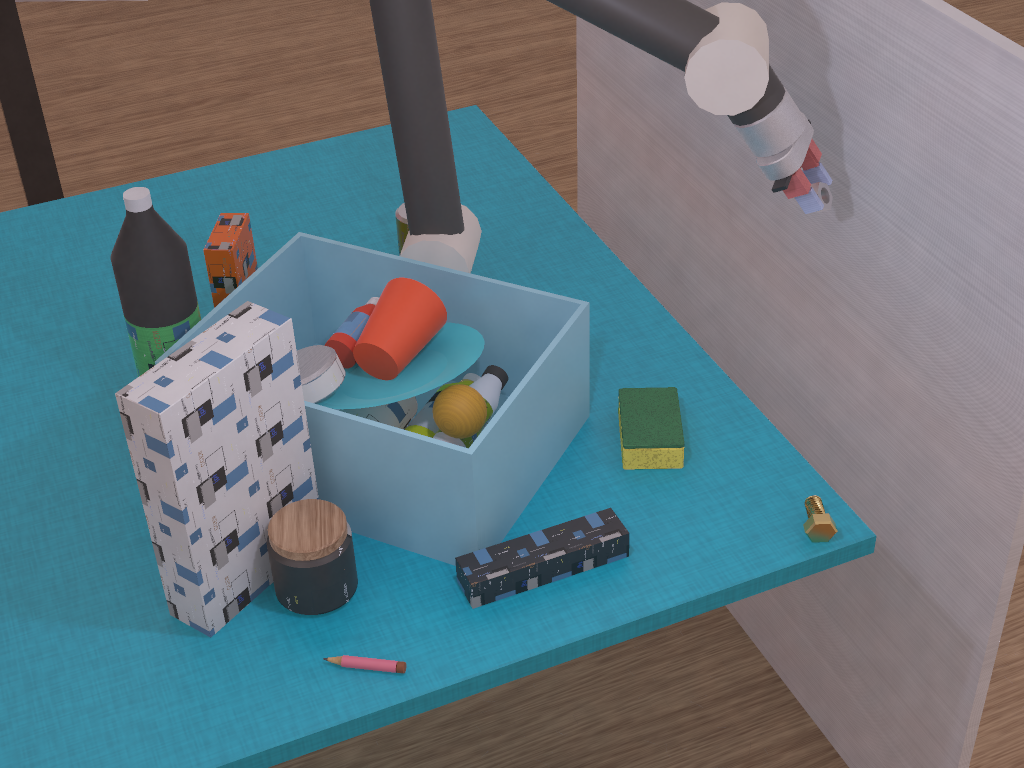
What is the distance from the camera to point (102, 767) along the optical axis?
1415 mm

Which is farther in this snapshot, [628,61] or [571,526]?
[628,61]

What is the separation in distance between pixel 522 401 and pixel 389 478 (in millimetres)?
166

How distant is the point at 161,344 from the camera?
174.3 centimetres

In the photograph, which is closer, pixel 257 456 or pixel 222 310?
pixel 257 456

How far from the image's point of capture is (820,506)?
164.0 centimetres

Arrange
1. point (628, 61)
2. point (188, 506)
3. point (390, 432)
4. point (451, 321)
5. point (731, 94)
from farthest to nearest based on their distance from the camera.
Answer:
1. point (628, 61)
2. point (451, 321)
3. point (731, 94)
4. point (390, 432)
5. point (188, 506)

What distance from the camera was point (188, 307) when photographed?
1739 millimetres

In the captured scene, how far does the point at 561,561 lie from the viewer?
1.579 meters

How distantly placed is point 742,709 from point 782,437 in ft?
2.554

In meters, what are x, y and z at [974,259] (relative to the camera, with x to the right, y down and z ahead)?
(0.521, -0.140, 1.656)

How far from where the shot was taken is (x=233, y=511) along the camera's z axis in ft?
4.933

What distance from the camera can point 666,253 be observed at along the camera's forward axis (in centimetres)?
241.4

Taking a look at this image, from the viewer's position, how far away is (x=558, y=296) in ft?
5.665

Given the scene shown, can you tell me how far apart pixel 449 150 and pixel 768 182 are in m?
0.494

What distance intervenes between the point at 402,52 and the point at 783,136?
1.475ft

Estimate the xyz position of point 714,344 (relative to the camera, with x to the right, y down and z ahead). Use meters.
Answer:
(0.322, -0.063, 2.338)
